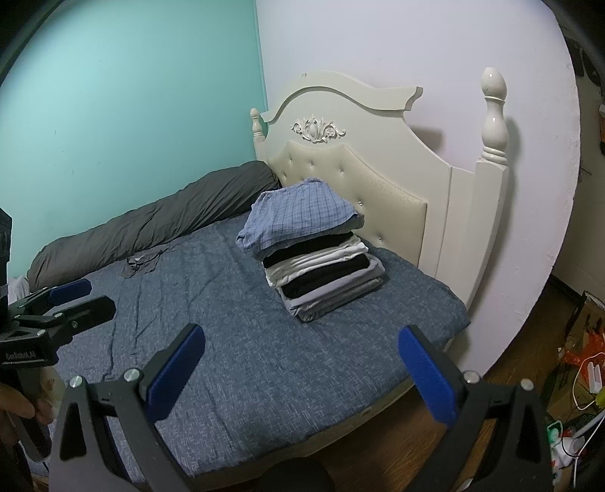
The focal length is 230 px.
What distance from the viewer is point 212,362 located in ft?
1.62

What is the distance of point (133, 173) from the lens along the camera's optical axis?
1.09 m

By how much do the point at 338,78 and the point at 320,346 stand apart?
77.0cm

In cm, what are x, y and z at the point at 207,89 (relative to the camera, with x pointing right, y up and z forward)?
(-59.5, 106.5, 108.0)

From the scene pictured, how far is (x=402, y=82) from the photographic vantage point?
1.604ft

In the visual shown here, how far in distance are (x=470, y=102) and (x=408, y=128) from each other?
0.19 meters

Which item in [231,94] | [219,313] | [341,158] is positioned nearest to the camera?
[219,313]

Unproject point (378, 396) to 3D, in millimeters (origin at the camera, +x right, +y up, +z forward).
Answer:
(151, -269, 388)

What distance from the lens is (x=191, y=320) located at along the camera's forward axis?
0.63m

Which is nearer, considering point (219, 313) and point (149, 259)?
point (219, 313)

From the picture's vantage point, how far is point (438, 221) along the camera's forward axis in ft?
1.71

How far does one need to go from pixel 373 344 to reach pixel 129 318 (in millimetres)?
782

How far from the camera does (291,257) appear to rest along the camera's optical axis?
1.714ft

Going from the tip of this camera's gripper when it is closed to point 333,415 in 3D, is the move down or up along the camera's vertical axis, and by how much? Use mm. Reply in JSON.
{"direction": "down", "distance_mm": 250}

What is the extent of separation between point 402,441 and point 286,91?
58.81 inches

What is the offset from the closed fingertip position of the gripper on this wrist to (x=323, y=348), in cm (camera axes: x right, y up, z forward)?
(4.6, -15.8, 35.6)

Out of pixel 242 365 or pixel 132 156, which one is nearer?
pixel 242 365

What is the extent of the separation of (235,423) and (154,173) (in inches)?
56.15

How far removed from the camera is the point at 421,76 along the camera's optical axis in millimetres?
425

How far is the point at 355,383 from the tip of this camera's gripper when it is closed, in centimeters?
35.6

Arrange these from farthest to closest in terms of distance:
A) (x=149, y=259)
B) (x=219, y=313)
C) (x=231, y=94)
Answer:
(x=231, y=94) > (x=149, y=259) > (x=219, y=313)

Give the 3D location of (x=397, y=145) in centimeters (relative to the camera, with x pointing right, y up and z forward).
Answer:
(25.6, 30.8, 53.3)

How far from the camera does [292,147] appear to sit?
1.00 meters

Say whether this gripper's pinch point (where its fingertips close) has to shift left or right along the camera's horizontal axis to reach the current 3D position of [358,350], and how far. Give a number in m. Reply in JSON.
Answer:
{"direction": "right", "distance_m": 0.120}

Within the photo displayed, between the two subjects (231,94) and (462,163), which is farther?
(231,94)

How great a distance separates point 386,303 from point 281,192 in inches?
15.71

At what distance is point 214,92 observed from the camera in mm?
1110
